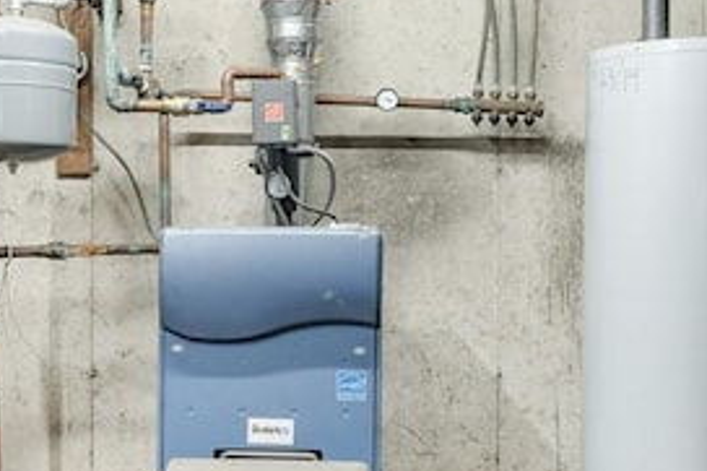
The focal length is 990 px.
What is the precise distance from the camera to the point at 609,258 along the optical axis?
6.88ft

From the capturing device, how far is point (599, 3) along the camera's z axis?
2737 millimetres

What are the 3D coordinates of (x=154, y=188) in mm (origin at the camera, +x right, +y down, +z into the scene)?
(-546, -128, 2734)

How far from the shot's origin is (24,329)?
2.75 metres

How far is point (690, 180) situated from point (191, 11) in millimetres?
1453

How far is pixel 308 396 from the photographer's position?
188cm

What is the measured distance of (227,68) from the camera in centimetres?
272

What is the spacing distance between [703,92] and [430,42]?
3.10 ft

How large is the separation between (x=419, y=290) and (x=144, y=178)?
0.82 meters

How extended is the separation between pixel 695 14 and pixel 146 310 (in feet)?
5.67

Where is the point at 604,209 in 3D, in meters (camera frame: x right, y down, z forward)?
(0.54, -0.06, 2.11)

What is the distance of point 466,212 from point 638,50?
2.66ft

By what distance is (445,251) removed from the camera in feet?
8.95

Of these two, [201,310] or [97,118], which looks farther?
[97,118]

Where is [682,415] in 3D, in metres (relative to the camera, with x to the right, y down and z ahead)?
(0.68, 0.37, 2.00)

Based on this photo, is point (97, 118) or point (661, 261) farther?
point (97, 118)

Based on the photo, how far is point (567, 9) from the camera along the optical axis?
2.74 metres

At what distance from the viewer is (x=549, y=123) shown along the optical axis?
273 centimetres

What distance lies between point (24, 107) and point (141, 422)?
3.47ft

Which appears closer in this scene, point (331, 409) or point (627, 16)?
point (331, 409)

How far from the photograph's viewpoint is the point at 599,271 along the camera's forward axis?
2131 millimetres
